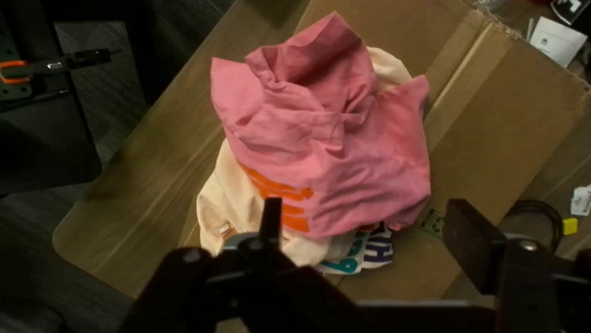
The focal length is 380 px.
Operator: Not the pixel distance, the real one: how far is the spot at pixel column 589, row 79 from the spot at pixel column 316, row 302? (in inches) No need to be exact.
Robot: It's about 34 in.
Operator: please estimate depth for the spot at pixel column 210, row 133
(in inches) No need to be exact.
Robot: Depth: 27 in.
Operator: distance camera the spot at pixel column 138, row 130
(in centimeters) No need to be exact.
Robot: I'd estimate 68 cm.
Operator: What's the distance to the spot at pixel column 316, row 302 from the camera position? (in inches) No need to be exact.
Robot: 3 in, roughly.
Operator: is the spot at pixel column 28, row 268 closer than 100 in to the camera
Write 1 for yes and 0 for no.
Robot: 1
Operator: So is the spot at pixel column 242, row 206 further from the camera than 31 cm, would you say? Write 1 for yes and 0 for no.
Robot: 1
